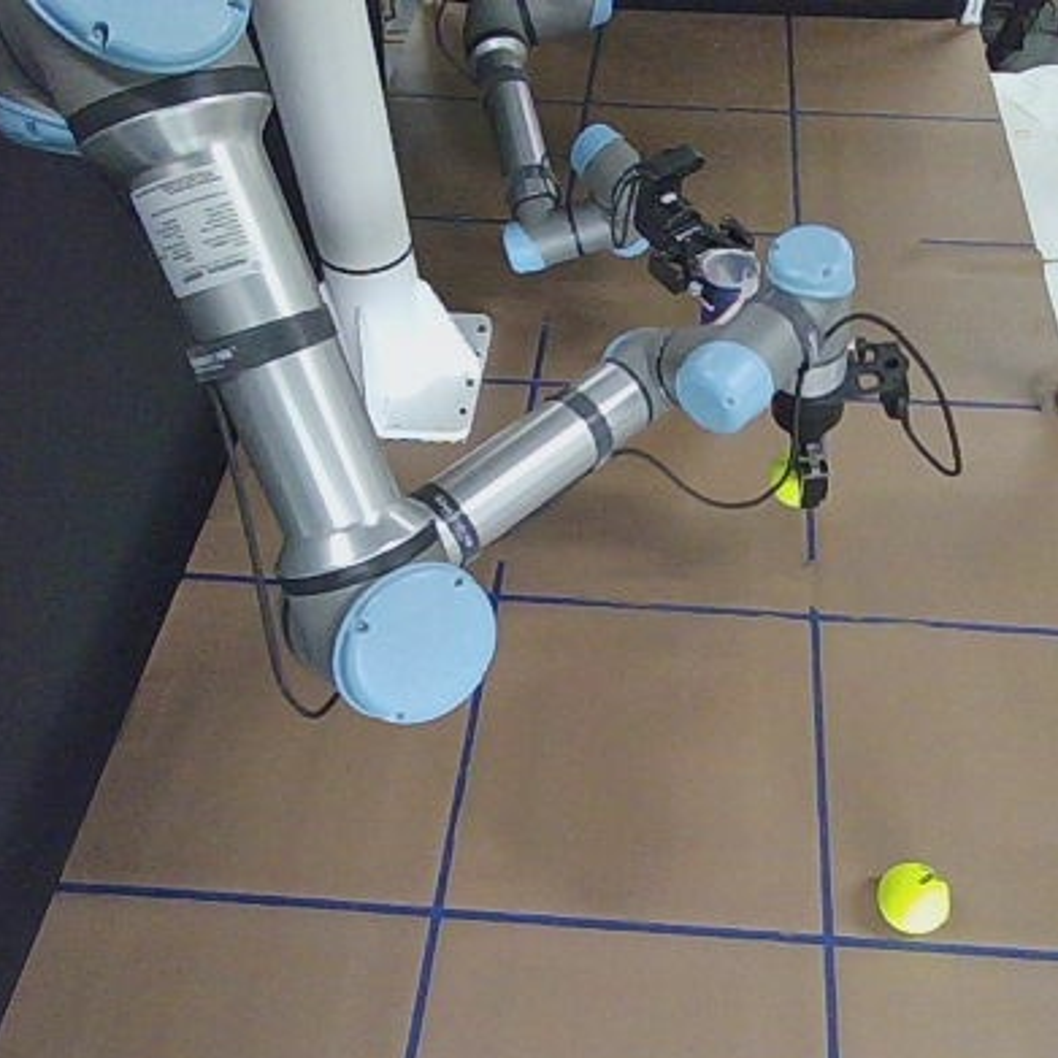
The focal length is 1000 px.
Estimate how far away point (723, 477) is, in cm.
137.4
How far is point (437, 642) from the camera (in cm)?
69.1
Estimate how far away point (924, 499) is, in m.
1.353
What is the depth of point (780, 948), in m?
1.002
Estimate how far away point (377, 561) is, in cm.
66.4
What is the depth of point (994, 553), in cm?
130.0
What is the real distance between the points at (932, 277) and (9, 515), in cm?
136.4
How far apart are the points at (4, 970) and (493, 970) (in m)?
0.568
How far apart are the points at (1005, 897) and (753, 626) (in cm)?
41.6
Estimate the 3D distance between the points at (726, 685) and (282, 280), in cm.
71.5
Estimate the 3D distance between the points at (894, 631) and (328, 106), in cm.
88.2
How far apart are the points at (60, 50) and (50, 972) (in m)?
0.835
